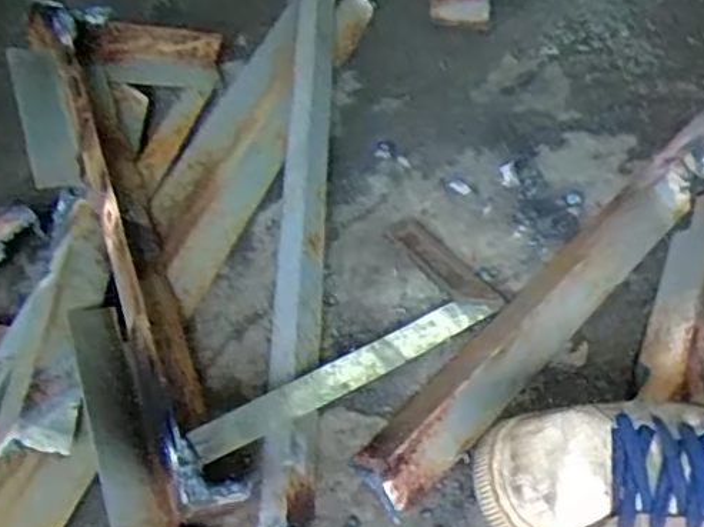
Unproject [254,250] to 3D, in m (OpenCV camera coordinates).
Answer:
(-0.080, -0.011, 0.682)

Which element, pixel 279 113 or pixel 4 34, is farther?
pixel 4 34

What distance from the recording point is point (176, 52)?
823 millimetres

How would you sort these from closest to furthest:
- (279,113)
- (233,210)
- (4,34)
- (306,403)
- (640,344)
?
(306,403) < (640,344) < (233,210) < (279,113) < (4,34)

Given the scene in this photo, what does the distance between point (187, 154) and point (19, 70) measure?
6.50 inches

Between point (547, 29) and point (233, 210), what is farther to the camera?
point (547, 29)

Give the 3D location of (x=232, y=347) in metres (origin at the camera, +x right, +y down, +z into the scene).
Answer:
(-0.090, 0.063, 0.625)

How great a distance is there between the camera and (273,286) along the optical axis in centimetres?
66.4

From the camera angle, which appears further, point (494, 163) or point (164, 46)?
point (164, 46)

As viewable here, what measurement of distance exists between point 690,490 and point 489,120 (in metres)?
0.422

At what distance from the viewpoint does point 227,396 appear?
0.595 metres

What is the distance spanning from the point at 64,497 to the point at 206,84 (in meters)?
0.427

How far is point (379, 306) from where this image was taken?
638mm

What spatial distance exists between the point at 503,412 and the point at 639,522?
15.7cm

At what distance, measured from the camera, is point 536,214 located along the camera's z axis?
67.7cm

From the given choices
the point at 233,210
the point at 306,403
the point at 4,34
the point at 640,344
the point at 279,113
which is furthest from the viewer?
the point at 4,34

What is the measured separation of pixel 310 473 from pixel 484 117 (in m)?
0.378

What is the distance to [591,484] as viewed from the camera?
42.2cm

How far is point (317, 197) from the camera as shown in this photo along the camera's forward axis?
26.94 inches

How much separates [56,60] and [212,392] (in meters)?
0.335

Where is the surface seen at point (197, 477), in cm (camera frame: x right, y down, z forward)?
(-9.0, 12.5, 48.7)

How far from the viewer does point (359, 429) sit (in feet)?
1.886

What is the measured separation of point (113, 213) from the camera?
620 millimetres
